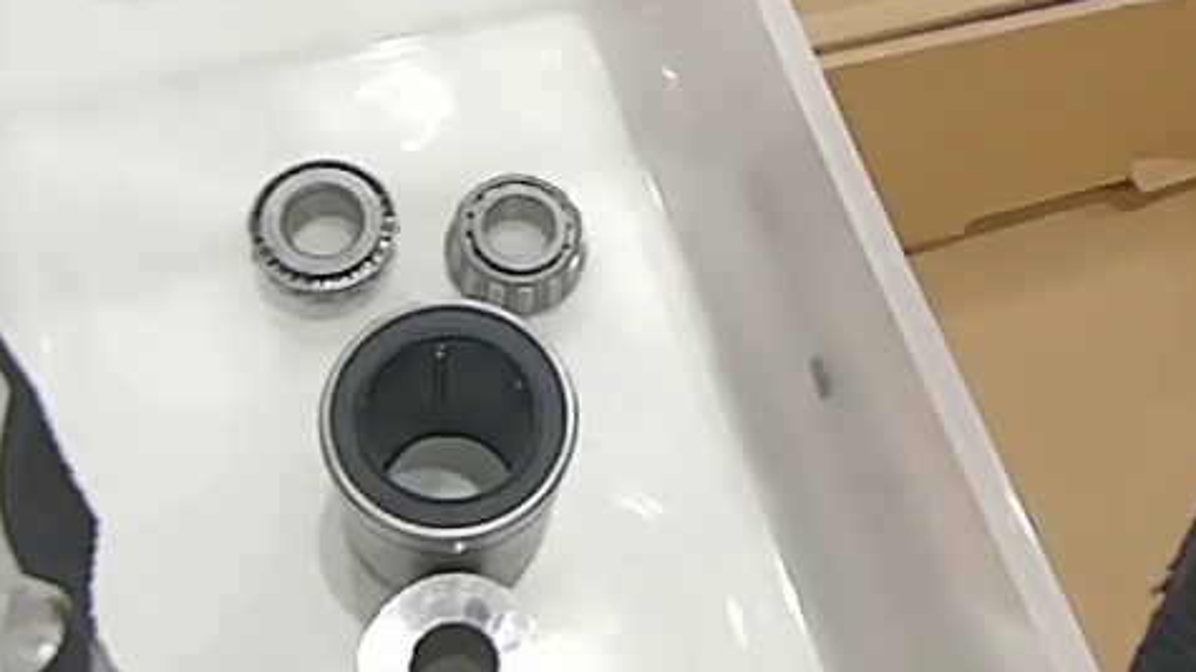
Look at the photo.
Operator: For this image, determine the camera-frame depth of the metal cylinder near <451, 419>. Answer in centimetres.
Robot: Around 27.5 centimetres.
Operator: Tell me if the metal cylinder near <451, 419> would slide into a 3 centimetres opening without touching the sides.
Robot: No
